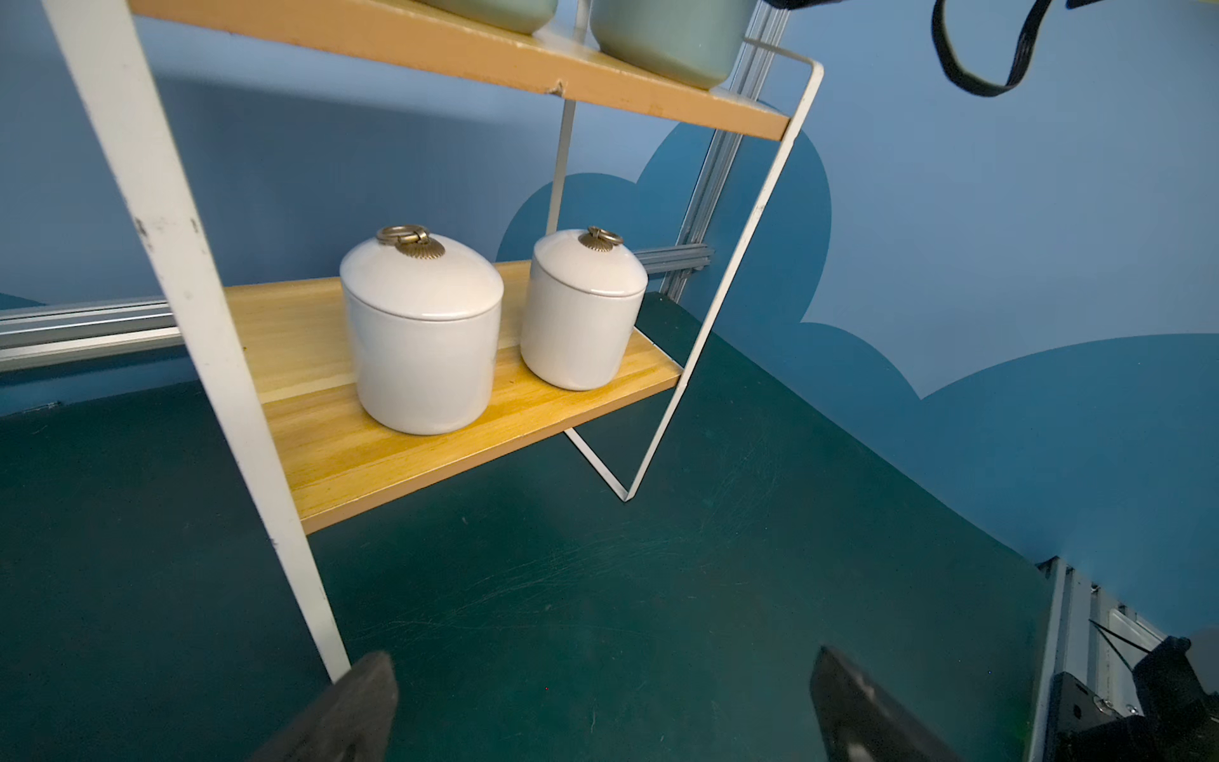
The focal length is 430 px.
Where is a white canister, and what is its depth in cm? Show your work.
Position in the image: (421, 287)
Edge pixels: (350, 340), (499, 317)
Size in the image = sqrt((499 - 350)**2 + (340 - 317)**2) = 151 px
Physical size ~ 7.0 cm
Distance from the camera = focal length * physical size / size in the image = 430 * 7.0 / 151 = 19.9 cm
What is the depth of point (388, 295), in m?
0.184
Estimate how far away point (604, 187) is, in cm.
65.4
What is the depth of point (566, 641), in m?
0.338
